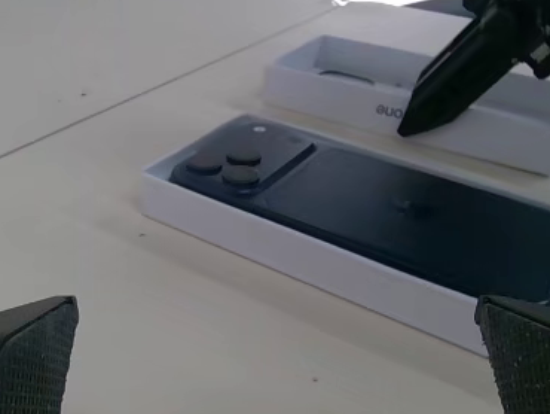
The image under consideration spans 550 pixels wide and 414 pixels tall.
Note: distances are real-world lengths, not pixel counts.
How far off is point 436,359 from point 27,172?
0.214m

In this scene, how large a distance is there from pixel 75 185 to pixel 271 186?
0.101 m

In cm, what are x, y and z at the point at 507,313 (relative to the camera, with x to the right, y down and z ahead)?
(3.6, 1.7, 9.3)

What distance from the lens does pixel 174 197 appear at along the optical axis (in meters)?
0.254

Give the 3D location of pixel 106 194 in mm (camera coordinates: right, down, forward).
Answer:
(-82, -6, 281)

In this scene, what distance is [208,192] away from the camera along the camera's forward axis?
25.0 centimetres

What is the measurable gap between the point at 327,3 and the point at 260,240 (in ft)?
1.737

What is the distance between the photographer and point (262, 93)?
422mm

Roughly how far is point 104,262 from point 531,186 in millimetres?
229

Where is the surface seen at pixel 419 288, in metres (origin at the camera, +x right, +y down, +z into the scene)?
(0.051, 0.029, 0.210)

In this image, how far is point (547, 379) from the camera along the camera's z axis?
0.082 m

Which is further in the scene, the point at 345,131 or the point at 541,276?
the point at 345,131

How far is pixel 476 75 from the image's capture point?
31.8 cm

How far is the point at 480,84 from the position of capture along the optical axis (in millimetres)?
320

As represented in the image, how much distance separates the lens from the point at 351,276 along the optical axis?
0.221 m

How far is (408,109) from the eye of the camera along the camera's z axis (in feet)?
1.143

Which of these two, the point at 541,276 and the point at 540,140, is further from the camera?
the point at 540,140

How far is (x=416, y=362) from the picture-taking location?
200mm

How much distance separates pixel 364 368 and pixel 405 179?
0.349 ft

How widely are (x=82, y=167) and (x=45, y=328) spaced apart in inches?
9.10

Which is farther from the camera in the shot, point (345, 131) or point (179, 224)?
point (345, 131)
